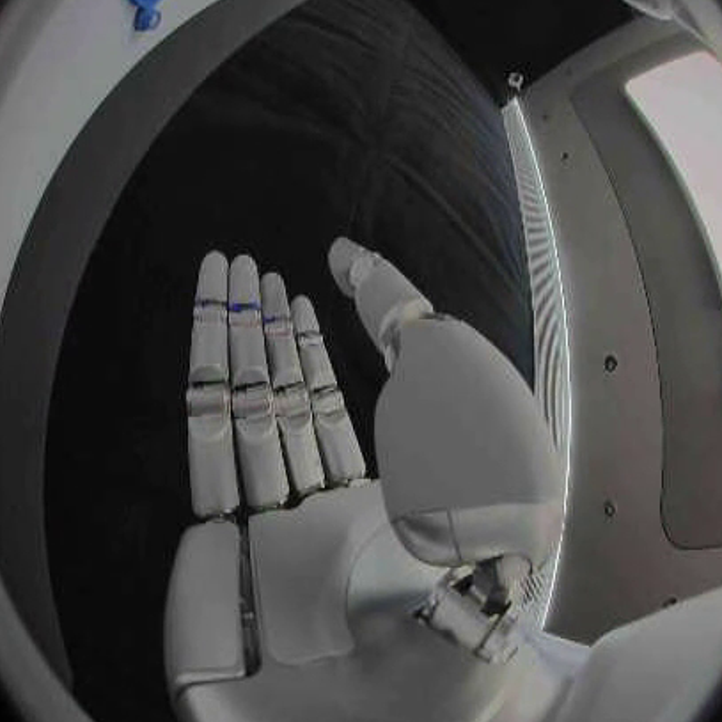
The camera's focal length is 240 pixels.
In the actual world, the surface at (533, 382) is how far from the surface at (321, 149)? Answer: approx. 1284 millimetres
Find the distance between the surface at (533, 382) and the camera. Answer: approx. 1077 millimetres
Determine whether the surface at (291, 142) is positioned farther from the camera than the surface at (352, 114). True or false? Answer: false
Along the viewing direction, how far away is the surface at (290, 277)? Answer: approx. 561 millimetres
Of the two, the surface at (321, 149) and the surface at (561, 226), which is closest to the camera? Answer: the surface at (321, 149)
